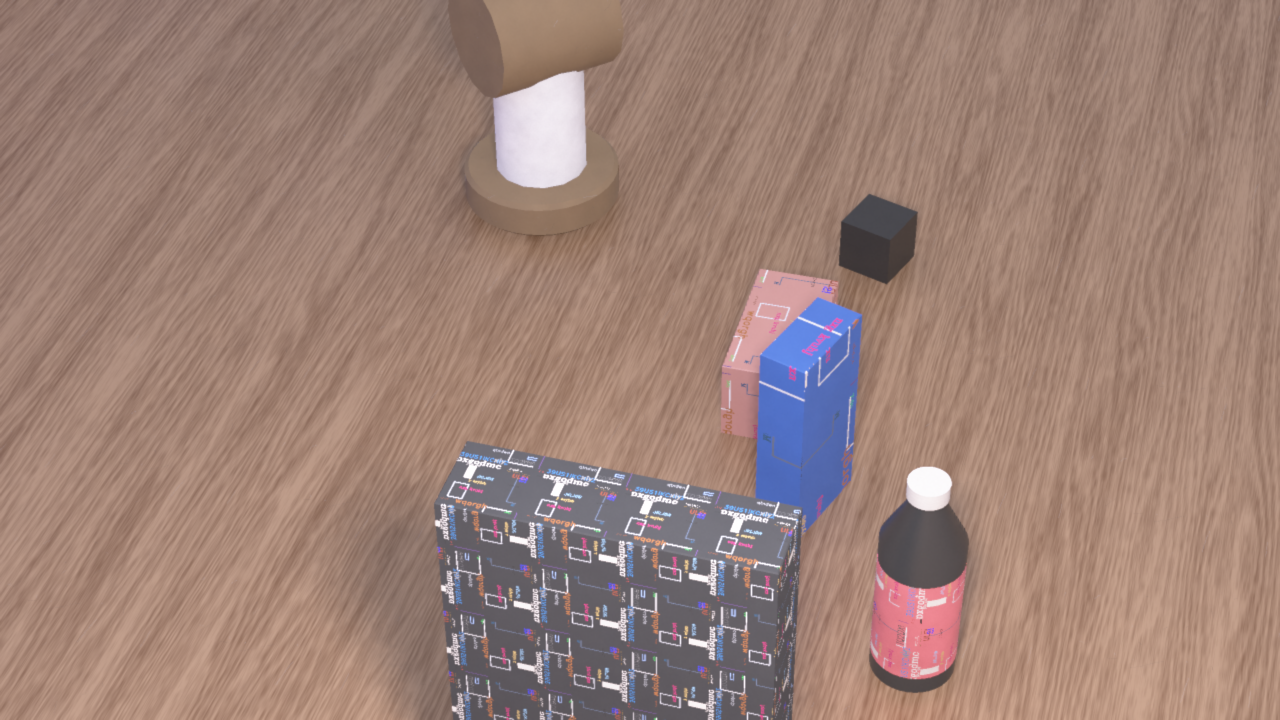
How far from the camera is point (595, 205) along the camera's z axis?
210.8 centimetres

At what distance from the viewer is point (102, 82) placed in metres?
2.308

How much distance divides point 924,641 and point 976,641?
3.44 inches

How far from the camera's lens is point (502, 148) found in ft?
6.889

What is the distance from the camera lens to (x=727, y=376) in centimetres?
186.2

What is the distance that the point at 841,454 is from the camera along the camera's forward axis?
5.964 ft

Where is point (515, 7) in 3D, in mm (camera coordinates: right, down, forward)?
(-106, -299, 1978)

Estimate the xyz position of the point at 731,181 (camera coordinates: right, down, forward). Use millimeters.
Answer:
(85, -166, 2171)

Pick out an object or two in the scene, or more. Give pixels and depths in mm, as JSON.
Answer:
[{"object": "cube", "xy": [877, 238], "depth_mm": 2027}, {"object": "bottle", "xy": [919, 587], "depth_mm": 1617}]

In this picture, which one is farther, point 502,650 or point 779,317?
point 779,317

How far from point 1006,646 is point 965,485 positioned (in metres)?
0.174

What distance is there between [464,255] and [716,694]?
755mm

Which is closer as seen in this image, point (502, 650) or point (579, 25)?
point (502, 650)

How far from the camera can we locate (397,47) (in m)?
2.352

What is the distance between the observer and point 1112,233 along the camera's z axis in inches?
82.87

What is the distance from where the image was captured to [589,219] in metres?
2.112

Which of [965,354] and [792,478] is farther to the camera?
[965,354]

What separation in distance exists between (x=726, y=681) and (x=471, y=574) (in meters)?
0.168
